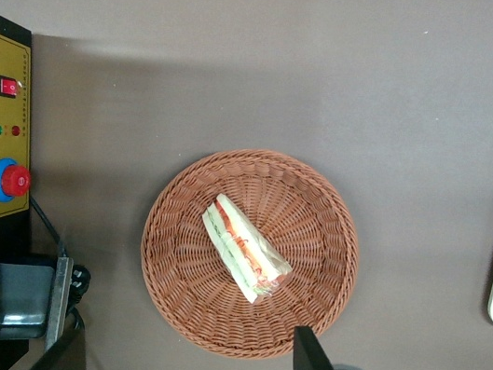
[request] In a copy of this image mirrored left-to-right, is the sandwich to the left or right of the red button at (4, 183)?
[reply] left
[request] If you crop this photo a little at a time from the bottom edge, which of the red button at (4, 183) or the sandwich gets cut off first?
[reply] the sandwich
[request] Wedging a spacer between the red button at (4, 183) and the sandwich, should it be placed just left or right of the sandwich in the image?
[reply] left
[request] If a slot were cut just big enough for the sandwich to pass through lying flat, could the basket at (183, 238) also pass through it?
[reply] no
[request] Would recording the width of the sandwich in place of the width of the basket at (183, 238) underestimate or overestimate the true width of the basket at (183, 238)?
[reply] underestimate
